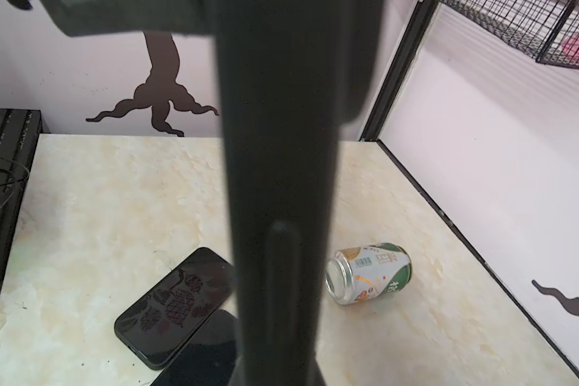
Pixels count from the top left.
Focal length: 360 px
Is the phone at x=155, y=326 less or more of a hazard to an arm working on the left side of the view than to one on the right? more
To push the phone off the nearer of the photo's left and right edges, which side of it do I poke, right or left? right
